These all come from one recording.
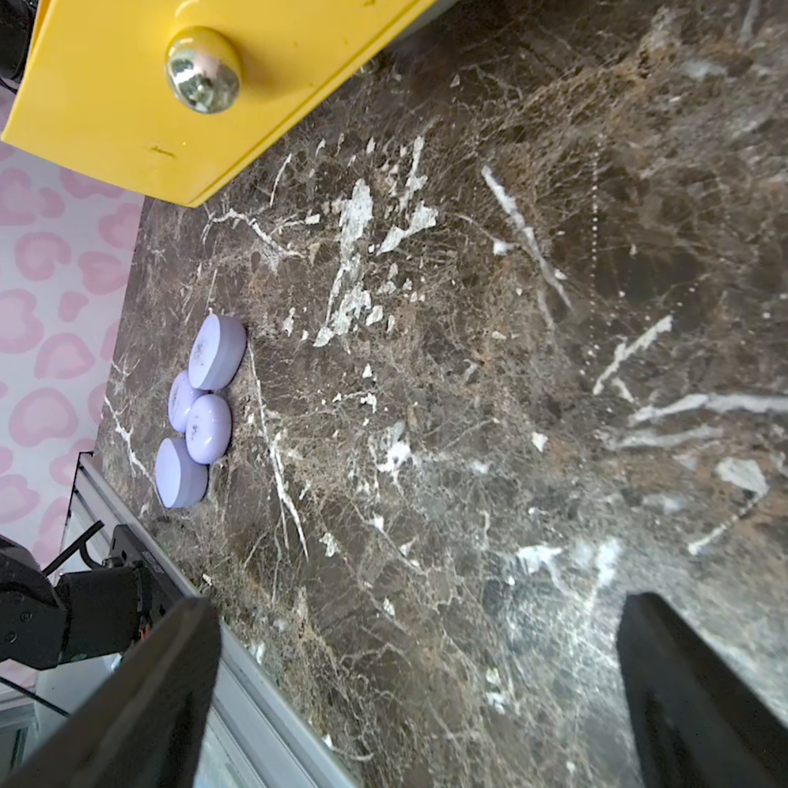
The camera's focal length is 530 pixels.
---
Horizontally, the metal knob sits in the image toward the left.
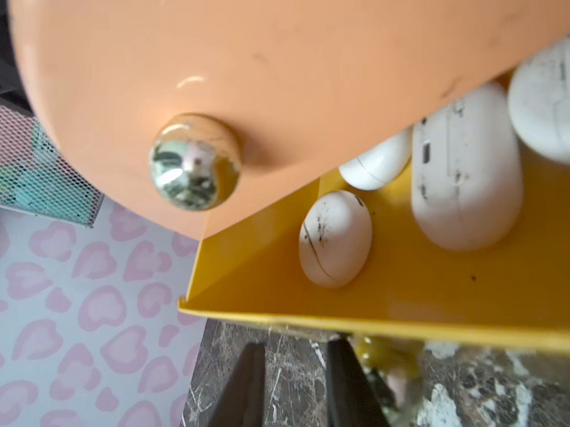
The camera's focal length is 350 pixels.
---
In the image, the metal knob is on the left.
